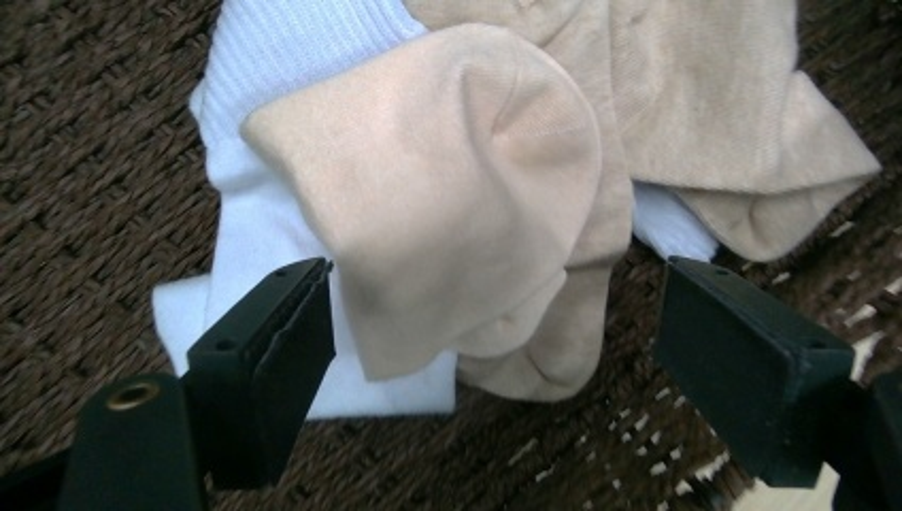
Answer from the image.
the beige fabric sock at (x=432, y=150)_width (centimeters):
8.2
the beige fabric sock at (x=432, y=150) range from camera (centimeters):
11.6
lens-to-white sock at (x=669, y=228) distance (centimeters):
16.3
